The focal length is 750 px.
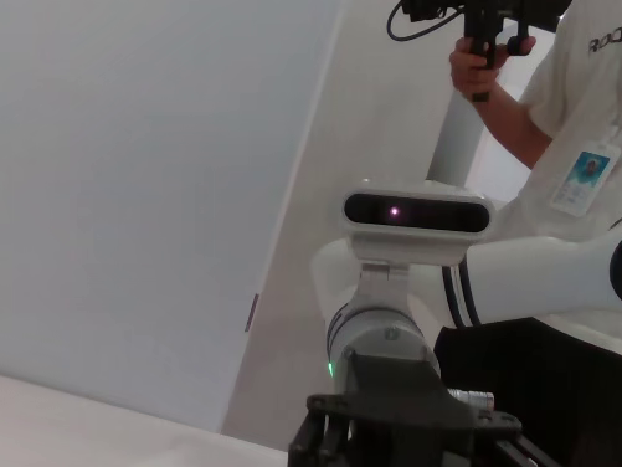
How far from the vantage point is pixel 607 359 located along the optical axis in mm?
1032

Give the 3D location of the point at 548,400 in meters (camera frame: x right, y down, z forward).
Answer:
(0.344, 0.243, 1.112)

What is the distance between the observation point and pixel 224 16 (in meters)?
0.78

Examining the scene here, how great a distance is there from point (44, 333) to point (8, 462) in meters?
0.22

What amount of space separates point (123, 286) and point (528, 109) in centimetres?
66.7

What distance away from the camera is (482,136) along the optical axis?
2.87 meters

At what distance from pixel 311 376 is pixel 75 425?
3.904 feet

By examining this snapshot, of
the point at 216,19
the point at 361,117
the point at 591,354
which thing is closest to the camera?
the point at 216,19

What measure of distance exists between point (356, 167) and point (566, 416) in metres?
0.88

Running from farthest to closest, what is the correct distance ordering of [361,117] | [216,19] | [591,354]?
[361,117] > [591,354] > [216,19]

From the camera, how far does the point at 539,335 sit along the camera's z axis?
1.12 meters

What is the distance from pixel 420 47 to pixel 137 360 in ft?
4.04

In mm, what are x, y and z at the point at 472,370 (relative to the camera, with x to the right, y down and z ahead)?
(250, 213, 1179)

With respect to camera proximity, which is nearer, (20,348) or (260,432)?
(20,348)

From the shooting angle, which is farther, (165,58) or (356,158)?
(356,158)

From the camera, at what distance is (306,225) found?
1.79 meters

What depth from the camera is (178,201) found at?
802mm

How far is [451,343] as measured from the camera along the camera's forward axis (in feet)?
3.97

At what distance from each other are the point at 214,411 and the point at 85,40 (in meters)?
0.42

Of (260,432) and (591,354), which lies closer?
(591,354)

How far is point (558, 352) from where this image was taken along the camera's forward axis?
3.580 ft

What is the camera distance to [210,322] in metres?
0.82

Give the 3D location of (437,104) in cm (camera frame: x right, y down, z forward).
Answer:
(30.5, -31.1, 183.4)
